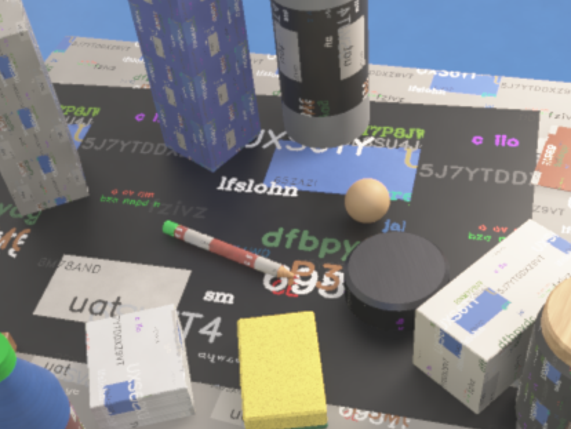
what is distance of the box located at (x=138, y=370) to the camera
Use centimetres.
=> 60.9 cm
Along the viewing direction, how far away is the can located at (x=393, y=279), in centimetres?
=> 65.8 cm
Find the depth of point (x=214, y=90). Use centimetres.
=> 77.0 cm
Tell me if point (x=48, y=157) is beyond 50 cm from the camera.
=> yes
closer to camera: point (x=186, y=236) or point (x=476, y=276)?
=> point (x=476, y=276)
For the log: distance between point (x=458, y=309) and point (x=214, y=90), in centimetres?
=> 32.1 cm
